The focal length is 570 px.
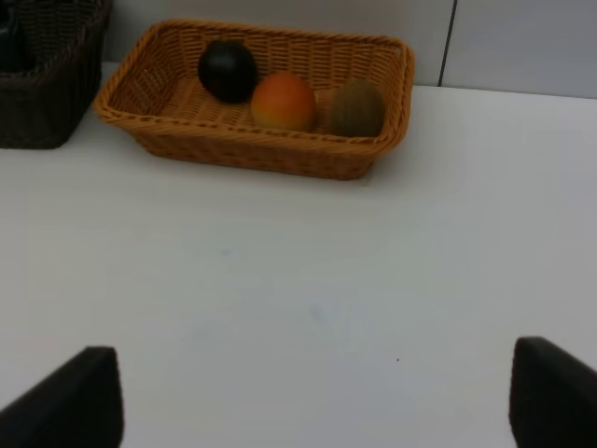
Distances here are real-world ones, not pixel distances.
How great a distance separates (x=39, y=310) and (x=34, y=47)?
38.0 centimetres

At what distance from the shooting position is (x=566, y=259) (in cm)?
48.3

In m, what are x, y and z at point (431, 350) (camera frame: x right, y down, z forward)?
(0.097, 0.093, 0.424)

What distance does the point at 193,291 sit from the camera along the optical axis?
0.463 metres

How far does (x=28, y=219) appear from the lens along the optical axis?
1.713 ft

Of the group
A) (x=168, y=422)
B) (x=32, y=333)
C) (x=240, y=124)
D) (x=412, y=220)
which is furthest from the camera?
(x=240, y=124)

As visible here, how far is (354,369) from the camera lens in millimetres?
414

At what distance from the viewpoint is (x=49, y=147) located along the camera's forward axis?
59.0 centimetres

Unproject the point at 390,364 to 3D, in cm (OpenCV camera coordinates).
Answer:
(6.5, 10.2, 41.7)

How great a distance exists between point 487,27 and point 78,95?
43.7cm

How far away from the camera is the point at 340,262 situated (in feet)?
1.583

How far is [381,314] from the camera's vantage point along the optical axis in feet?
1.466

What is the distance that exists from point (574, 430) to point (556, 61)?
2.021ft

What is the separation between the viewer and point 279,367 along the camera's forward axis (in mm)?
416

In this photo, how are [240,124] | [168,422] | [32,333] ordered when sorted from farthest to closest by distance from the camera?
[240,124], [32,333], [168,422]

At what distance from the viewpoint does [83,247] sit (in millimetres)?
498

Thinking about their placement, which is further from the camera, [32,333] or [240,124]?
[240,124]

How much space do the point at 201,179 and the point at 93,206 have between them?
102 millimetres

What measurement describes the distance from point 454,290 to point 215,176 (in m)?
0.252

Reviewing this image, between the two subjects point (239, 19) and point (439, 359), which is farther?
point (239, 19)

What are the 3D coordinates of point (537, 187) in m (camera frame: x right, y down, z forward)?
(0.224, -0.036, 0.543)

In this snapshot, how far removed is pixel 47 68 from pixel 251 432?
378mm

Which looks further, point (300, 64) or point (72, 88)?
point (300, 64)
